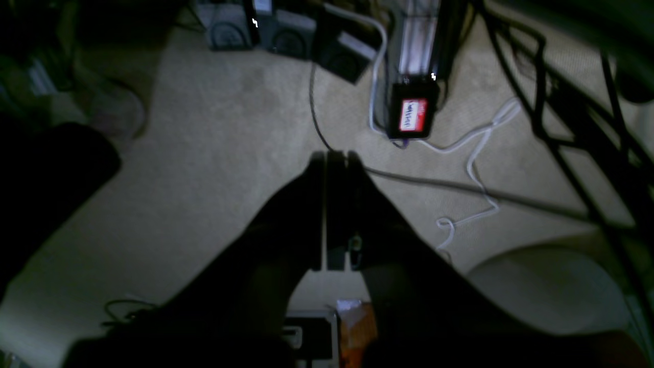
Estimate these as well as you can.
| depth of the surface at [144, 135] | 755 mm |
| the red label distance from viewpoint | 640 mm |
